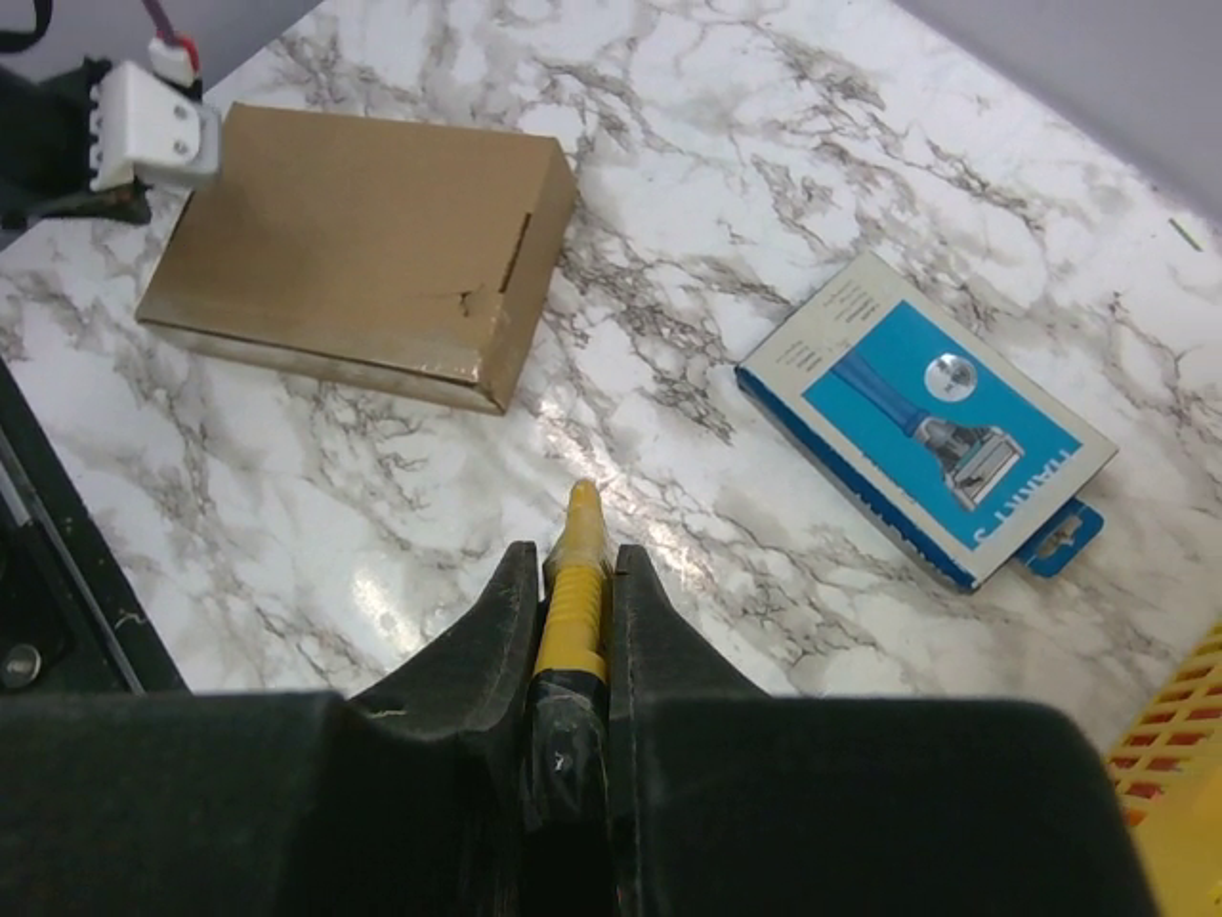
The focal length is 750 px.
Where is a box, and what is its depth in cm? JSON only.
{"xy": [371, 253], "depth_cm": 49.7}
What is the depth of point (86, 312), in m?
0.602
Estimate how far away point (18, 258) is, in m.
0.631
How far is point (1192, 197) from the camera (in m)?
0.485
